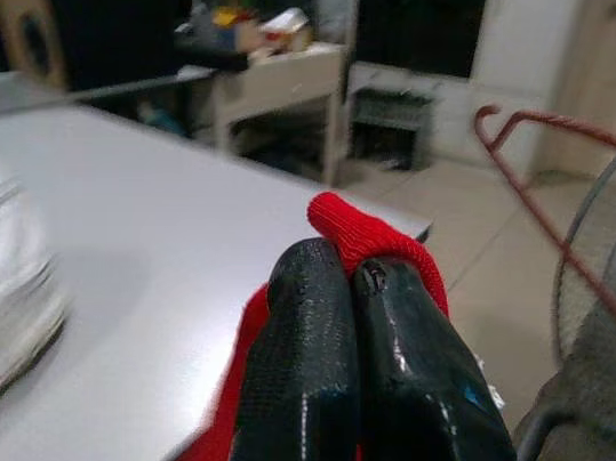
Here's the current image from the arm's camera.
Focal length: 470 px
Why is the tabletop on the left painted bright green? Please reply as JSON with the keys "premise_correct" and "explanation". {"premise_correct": false, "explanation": "The tabletop isn't bright green; it is white or pale grey."}
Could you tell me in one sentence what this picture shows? A black two-fingered gripper holds a piece of red ribbed fabric beside a white tabletop, in a room with a tiled floor and a cluttered desk in the background.
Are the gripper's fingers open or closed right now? They are closed together, with fabric pinched at the tips.
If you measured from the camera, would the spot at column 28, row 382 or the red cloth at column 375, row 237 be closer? It looks like the red cloth at column 375, row 237 is nearer.
